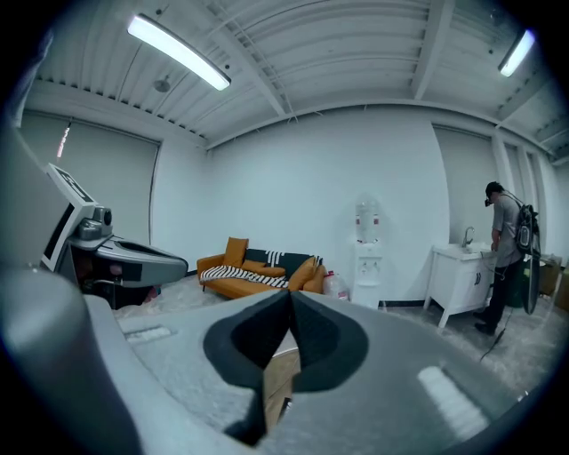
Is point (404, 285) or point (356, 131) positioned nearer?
point (404, 285)

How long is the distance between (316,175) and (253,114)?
161.3cm

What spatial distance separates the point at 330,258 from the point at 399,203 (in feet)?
3.730

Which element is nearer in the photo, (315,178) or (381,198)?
(381,198)

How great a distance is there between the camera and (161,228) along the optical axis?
6.422 ft

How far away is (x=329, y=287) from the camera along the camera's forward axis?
145.9cm

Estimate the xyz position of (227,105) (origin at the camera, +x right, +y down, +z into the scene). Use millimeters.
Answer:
(-980, -1931, 1695)

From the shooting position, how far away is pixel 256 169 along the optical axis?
87.07 inches

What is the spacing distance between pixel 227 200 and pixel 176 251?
1444 millimetres

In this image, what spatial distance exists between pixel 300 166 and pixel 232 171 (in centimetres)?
137.8

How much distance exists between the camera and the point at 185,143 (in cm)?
219.1

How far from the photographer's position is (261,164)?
2168 millimetres

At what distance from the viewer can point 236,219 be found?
2.360 metres

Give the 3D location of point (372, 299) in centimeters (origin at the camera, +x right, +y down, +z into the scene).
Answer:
(95.4, 85.9, 122.1)

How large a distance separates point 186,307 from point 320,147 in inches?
114.32

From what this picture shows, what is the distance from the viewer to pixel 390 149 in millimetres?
1391

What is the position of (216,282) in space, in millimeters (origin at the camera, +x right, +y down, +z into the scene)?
(-934, 797, 1591)

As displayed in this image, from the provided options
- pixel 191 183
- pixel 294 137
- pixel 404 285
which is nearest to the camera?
pixel 404 285

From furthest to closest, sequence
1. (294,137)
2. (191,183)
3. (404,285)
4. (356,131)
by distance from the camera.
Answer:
(191,183), (294,137), (356,131), (404,285)

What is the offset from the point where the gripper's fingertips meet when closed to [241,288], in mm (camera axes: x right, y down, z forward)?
(-520, 716, 1327)

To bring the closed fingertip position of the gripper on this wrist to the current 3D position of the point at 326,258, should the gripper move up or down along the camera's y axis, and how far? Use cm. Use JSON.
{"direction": "down", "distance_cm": 42.7}

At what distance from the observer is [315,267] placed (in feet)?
4.217

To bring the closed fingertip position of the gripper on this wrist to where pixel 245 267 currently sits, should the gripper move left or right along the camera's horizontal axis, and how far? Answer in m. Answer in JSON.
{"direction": "left", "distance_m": 0.614}

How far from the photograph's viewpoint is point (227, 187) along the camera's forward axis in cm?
248.3

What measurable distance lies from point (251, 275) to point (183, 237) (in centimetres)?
177.7

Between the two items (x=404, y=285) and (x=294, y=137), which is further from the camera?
(x=294, y=137)

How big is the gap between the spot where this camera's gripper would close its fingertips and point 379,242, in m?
1.643
